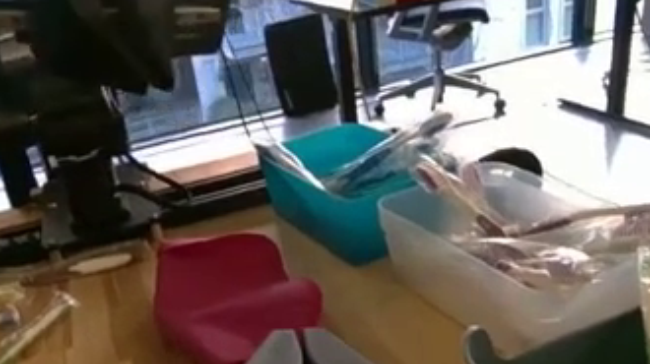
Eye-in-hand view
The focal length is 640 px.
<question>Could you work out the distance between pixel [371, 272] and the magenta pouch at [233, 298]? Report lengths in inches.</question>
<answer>5.0 in</answer>
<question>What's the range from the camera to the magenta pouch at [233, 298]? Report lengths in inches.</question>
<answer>19.1 in</answer>
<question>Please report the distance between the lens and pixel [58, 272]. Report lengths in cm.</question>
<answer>59.0 cm</answer>
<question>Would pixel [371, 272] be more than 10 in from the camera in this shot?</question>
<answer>yes</answer>
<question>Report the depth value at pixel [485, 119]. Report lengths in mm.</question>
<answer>3428 mm</answer>
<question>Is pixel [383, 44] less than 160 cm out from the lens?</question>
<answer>no</answer>
